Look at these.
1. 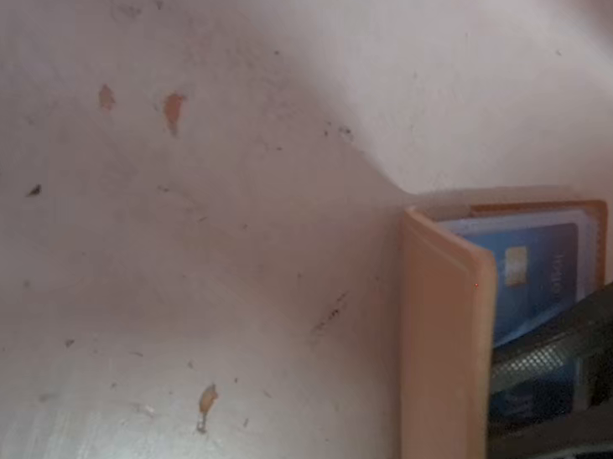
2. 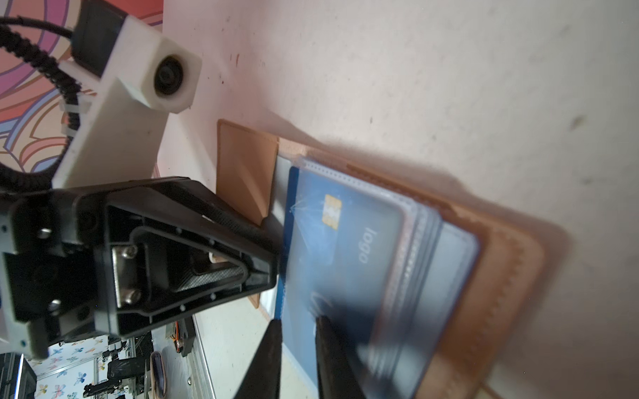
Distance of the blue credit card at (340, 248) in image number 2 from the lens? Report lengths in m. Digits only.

0.093

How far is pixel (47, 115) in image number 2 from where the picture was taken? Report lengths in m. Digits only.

0.387

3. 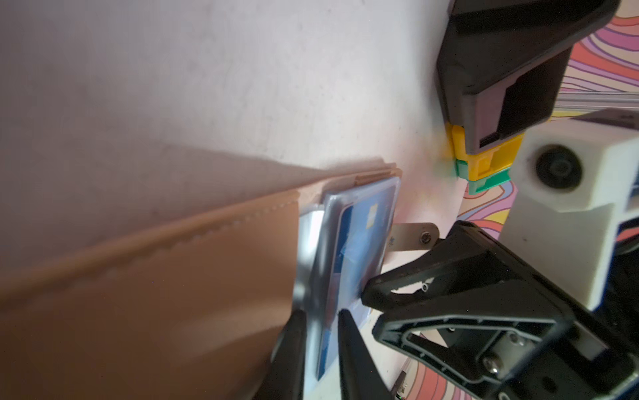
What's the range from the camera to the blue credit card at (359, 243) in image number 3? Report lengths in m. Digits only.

0.109

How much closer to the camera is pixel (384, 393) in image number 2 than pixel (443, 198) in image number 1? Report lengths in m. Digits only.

0.072

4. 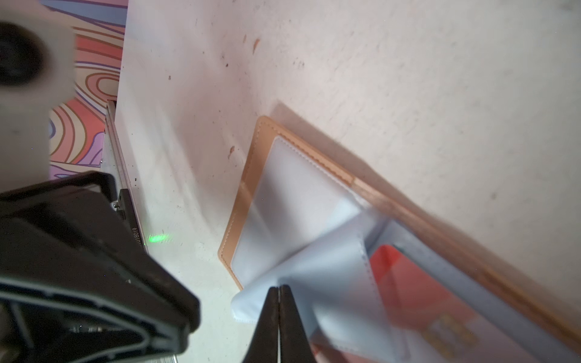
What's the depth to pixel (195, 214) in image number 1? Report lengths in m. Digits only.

0.137

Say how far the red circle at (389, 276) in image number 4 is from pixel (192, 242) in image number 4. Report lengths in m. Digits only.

0.170

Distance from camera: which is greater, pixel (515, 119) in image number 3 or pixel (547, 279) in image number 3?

pixel (515, 119) in image number 3

